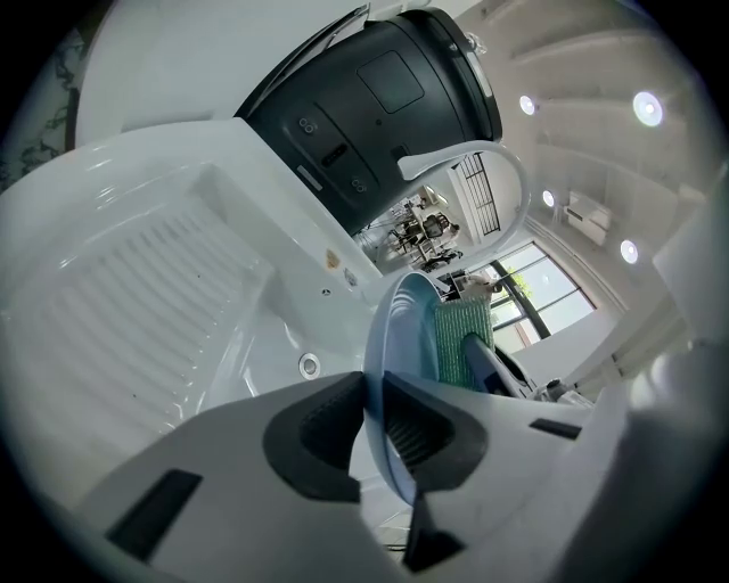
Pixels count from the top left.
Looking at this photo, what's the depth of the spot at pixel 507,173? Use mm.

4125

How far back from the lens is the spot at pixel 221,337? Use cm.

17.8

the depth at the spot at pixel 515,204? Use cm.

481.1

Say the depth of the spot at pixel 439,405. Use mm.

63

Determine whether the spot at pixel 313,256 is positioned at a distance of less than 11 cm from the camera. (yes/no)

No

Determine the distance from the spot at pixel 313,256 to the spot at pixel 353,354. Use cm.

30.7

